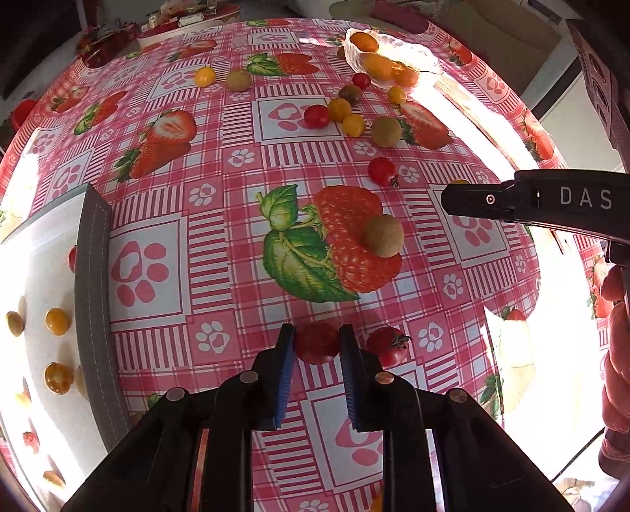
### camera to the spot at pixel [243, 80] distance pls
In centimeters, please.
It's 17 centimeters away.

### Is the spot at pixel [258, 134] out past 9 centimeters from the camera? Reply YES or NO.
YES

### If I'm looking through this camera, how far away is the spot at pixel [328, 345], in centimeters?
11 centimeters or so.

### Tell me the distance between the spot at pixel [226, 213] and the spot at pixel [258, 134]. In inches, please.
roughly 3 inches

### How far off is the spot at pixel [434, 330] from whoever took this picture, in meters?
It's about 0.14 meters away.

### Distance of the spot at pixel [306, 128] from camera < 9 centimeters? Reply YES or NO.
NO

